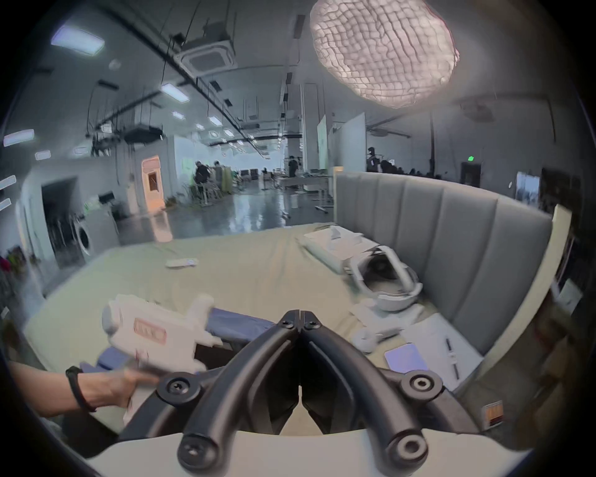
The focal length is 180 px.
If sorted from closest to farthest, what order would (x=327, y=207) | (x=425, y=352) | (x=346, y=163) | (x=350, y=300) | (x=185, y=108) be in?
(x=425, y=352), (x=350, y=300), (x=346, y=163), (x=327, y=207), (x=185, y=108)

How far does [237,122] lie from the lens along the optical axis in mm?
5865

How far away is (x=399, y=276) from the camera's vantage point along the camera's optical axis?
42.4cm

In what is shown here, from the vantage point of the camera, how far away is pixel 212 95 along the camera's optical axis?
14.594 feet

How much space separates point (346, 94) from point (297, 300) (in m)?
7.268

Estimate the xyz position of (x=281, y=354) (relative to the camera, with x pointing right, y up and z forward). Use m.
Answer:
(-0.007, -0.052, 0.069)

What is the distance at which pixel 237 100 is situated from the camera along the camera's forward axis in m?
5.452

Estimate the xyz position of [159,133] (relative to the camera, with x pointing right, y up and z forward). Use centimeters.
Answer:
(-548.5, 416.4, 471.1)

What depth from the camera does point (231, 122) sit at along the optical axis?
5.804 metres

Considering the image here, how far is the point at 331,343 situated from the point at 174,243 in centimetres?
123.1

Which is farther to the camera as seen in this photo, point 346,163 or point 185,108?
point 185,108

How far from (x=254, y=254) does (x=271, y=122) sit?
724.4 cm

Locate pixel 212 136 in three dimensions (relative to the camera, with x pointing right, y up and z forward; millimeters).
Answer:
(-3436, 4124, 5801)

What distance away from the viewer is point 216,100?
492.7 centimetres

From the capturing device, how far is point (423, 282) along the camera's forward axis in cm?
45.1

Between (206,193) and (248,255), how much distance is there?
5699mm

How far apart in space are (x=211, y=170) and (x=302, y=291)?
6.621 metres

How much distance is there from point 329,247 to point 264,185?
597.5cm

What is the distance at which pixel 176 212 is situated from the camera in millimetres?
4694

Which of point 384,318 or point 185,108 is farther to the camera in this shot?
point 185,108

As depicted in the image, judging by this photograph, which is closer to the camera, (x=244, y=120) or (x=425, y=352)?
(x=425, y=352)

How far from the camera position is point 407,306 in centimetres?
41.8

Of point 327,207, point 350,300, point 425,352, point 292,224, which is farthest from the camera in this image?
point 327,207
